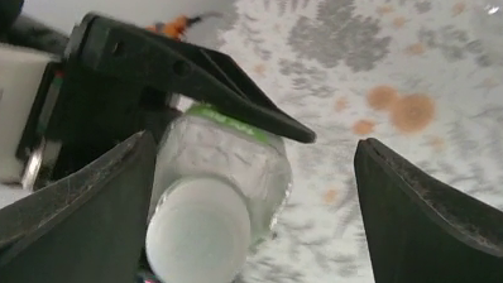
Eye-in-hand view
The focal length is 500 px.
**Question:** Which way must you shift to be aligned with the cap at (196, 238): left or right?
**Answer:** Left

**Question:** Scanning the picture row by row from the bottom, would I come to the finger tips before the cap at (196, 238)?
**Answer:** No

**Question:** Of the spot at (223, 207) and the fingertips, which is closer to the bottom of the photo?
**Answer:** The spot at (223, 207)

